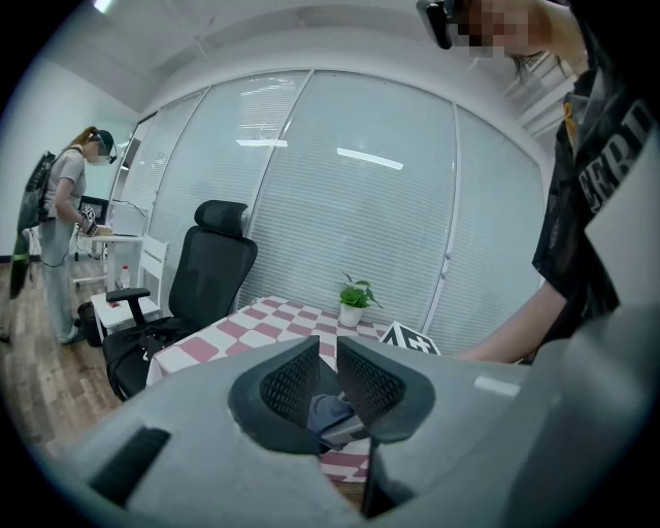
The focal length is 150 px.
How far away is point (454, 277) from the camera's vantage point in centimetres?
73.8

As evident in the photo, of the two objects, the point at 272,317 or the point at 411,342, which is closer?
the point at 411,342

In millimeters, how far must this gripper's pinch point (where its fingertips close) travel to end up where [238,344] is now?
376

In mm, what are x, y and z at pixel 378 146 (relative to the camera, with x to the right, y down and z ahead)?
(277, -661, 754)

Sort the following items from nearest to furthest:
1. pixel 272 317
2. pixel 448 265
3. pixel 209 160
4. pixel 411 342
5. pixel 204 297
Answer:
1. pixel 411 342
2. pixel 272 317
3. pixel 204 297
4. pixel 448 265
5. pixel 209 160

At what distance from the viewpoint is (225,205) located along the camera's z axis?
695 mm

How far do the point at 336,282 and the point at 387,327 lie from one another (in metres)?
0.349

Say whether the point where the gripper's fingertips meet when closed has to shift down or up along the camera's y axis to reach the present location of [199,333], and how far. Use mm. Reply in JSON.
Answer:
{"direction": "down", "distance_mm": 136}

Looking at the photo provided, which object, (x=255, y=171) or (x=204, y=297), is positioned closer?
(x=204, y=297)

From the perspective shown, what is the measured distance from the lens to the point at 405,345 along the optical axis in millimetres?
143

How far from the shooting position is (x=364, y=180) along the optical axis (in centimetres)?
76.8

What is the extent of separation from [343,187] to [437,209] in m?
0.535

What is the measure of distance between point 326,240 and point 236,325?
0.552 metres

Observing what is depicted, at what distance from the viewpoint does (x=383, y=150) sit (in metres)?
0.753

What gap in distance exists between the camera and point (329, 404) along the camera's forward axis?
0.560ft

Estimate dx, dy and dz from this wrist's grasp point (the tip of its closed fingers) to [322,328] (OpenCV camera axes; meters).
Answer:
(-0.041, 0.205, 0.467)

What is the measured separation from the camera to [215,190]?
0.823 meters

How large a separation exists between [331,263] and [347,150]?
0.649m

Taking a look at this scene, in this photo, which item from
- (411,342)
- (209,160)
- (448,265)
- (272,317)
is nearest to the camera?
(411,342)

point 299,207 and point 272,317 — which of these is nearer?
point 272,317

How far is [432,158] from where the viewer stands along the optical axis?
0.730 m

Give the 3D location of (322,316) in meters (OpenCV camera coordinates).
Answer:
(-0.039, 0.251, 0.698)

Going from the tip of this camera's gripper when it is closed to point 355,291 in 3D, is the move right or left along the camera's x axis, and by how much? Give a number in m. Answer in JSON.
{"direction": "right", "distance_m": 0.101}

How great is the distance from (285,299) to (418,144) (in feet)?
3.872

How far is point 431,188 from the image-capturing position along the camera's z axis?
739 mm

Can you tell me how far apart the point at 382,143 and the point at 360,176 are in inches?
10.48

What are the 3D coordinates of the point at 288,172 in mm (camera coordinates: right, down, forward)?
(-241, -507, 798)
